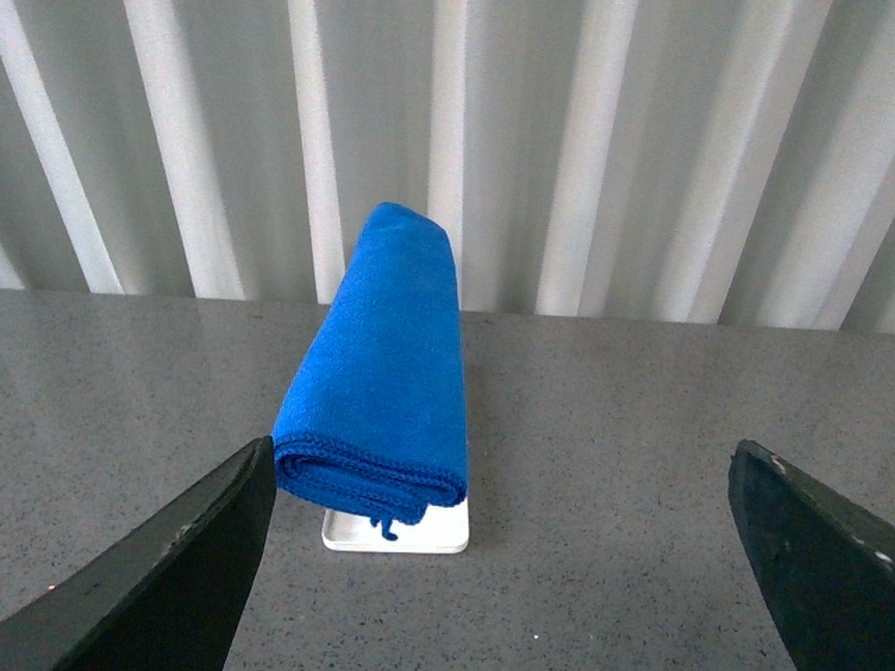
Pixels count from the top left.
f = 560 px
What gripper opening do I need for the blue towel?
0.105 m

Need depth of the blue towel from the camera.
0.299 m

